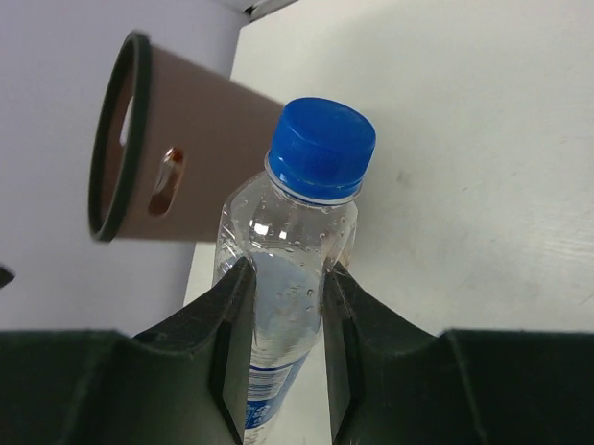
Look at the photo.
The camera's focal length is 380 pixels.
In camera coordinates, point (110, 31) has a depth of 66 centimetres.
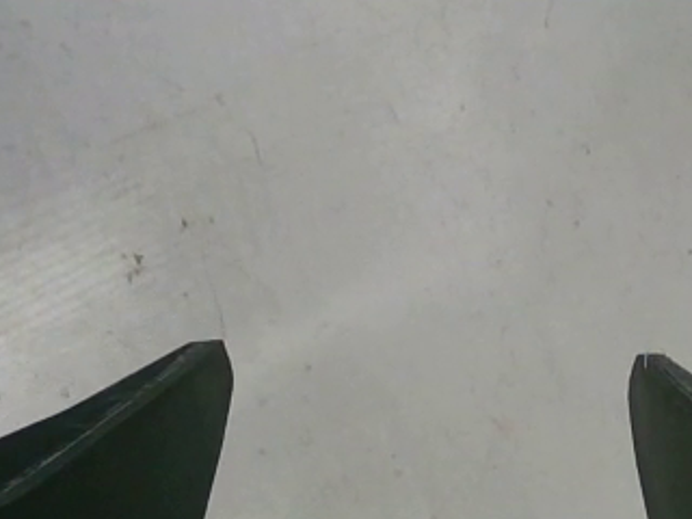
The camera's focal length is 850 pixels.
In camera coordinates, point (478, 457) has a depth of 39 centimetres.
